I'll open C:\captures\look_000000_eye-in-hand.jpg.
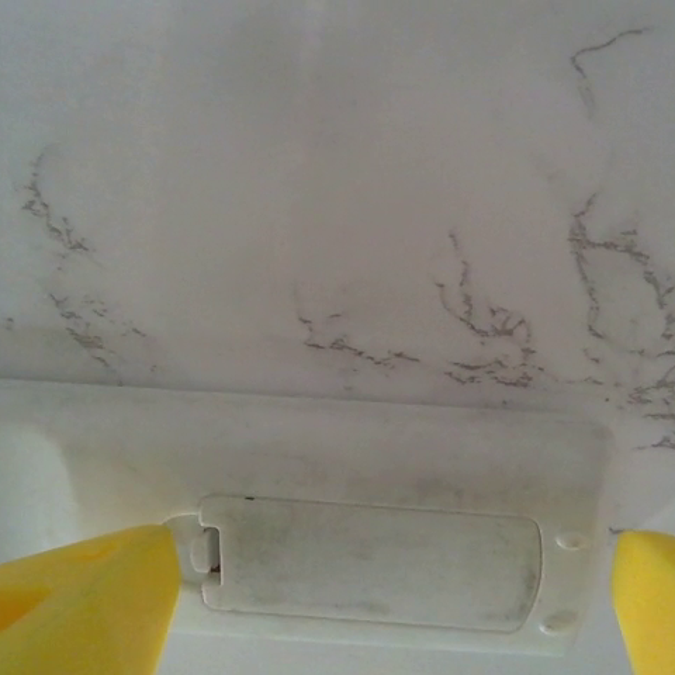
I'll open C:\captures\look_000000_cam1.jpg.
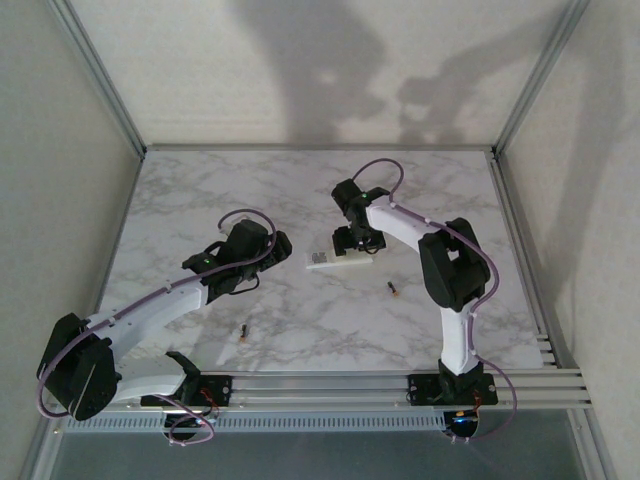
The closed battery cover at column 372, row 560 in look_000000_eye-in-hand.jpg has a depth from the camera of 0.098 metres.
